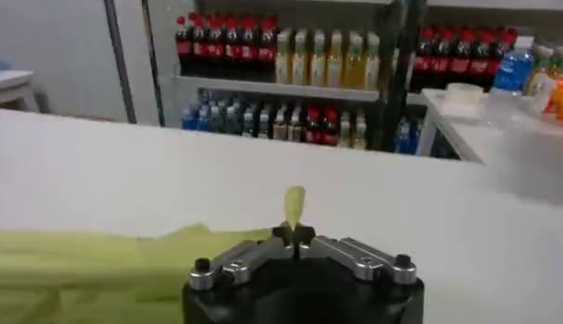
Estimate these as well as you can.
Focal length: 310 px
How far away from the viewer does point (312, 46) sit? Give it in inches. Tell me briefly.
49.6 inches or so.

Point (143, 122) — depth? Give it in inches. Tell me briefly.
83.6 inches, roughly.

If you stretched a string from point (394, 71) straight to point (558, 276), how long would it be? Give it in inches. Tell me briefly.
Around 34.8 inches, point to point.

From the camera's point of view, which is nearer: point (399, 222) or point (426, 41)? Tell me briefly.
Point (399, 222) is in front.

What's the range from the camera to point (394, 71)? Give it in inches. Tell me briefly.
Somewhere near 42.5 inches.

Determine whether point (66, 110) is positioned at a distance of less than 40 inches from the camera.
nope

